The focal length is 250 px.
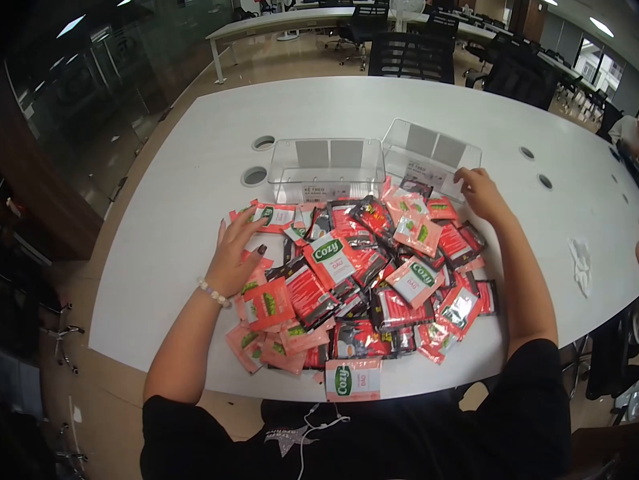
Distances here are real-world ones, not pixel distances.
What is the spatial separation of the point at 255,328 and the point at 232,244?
0.128 m

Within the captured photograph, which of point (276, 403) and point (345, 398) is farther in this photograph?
point (276, 403)

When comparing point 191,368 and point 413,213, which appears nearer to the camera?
point 191,368

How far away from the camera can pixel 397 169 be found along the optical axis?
1.612 feet

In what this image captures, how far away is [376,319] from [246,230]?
0.228 metres

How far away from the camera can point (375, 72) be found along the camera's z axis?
0.920 m

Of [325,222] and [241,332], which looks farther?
[325,222]

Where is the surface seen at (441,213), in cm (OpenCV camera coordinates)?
(22.3, -4.9, 41.0)

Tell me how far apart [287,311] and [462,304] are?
0.883 ft

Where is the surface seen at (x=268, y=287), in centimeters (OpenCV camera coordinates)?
(-7.6, 7.1, 36.0)

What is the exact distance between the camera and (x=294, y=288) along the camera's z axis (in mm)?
351

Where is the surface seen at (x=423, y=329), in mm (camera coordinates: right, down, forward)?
(151, 132, 320)

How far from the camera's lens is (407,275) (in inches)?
13.62

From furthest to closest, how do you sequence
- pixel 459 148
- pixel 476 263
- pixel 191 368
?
1. pixel 459 148
2. pixel 476 263
3. pixel 191 368

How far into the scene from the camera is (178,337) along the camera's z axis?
0.930 feet

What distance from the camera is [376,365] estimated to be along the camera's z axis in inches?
11.87

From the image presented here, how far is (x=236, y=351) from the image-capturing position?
33.4cm

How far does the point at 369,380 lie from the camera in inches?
11.64

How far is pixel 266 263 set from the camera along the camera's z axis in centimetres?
40.5

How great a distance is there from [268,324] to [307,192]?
0.234 metres

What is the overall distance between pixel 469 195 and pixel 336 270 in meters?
0.266

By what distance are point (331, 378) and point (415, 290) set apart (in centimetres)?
17.4

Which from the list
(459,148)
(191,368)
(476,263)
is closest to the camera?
(191,368)
